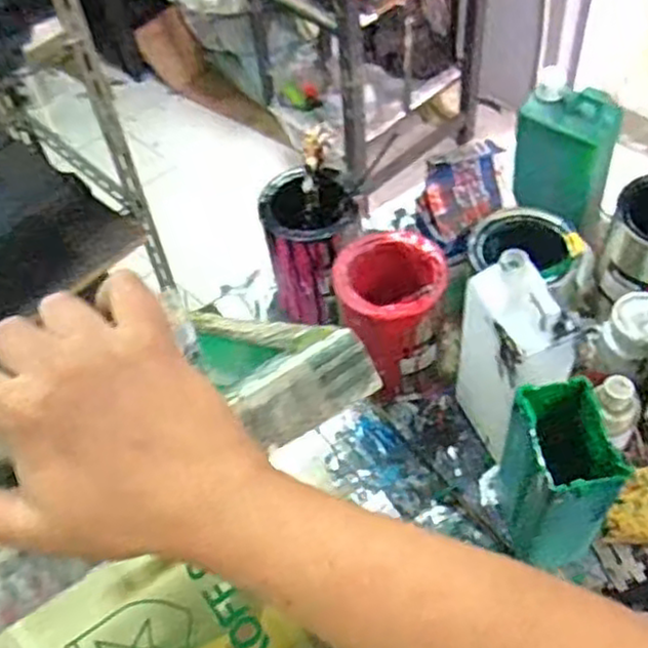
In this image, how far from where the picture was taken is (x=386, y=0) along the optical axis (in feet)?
5.678

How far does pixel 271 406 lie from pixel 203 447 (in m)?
0.064

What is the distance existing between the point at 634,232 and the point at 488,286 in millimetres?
218

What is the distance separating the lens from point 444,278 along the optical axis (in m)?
0.702

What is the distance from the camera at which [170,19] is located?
268.4 centimetres

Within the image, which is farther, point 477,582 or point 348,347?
point 348,347

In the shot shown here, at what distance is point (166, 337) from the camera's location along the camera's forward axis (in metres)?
0.354

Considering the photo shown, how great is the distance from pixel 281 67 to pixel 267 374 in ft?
6.681

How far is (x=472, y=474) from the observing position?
72.9 cm

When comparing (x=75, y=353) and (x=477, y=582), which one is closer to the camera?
(x=477, y=582)

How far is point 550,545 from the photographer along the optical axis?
0.594 meters

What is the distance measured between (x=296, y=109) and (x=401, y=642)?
1950 millimetres

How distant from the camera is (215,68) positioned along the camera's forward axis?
2.787m

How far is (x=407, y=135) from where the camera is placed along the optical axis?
236.2 centimetres

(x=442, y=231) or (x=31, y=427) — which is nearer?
(x=31, y=427)

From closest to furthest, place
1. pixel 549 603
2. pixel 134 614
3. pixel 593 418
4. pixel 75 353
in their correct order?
pixel 549 603
pixel 75 353
pixel 593 418
pixel 134 614

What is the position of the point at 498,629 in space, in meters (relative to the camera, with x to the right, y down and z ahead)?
(0.071, 0.124, 0.280)

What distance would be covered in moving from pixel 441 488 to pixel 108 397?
48.5 cm

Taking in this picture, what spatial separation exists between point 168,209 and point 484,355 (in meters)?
2.178

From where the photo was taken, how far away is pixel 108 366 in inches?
12.71

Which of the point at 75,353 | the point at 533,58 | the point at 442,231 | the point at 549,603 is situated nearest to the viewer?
the point at 549,603

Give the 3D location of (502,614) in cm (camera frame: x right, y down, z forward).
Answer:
(7.3, 11.8, 28.2)

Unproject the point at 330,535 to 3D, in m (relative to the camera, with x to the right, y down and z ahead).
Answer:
(0.003, 0.091, 0.305)
